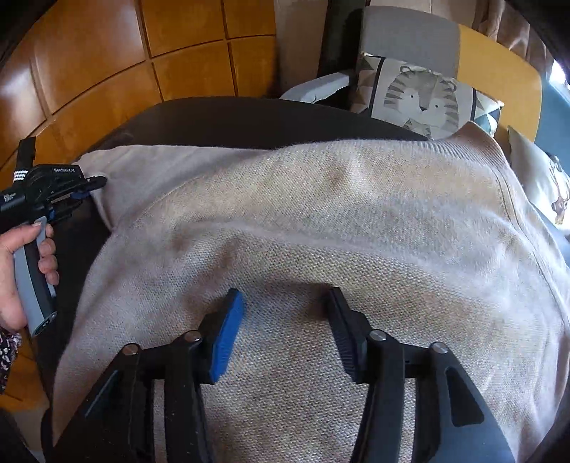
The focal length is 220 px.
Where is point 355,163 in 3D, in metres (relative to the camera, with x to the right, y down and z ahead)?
(0.060, -0.060, 0.164)

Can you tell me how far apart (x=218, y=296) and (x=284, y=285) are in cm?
3.8

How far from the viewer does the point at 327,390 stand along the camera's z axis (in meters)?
0.082

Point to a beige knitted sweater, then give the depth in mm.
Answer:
(321, 214), 148 mm

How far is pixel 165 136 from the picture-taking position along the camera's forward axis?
1.046 ft

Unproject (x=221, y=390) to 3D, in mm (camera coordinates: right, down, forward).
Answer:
(-30, 75, 87)

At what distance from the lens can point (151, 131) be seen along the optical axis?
1.158 ft

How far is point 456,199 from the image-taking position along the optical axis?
0.144 meters

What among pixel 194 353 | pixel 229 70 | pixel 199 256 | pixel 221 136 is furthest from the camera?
pixel 229 70

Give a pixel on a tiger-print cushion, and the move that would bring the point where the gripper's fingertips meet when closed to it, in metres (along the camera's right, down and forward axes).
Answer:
(424, 100), offset (0.431, -0.453, 0.331)

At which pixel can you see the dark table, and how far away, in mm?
(232,118), 327 mm

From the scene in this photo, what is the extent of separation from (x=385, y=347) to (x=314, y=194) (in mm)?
116

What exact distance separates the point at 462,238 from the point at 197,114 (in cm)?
46.7

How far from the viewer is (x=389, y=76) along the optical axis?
49.0cm

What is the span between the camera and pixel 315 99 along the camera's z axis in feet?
1.556

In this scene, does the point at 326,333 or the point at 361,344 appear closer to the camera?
the point at 361,344

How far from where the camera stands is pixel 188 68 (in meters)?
0.613

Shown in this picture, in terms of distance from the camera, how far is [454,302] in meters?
0.092

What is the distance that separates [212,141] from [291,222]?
0.670ft

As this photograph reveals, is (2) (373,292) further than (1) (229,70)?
No

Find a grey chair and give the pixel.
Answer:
[410, 36]
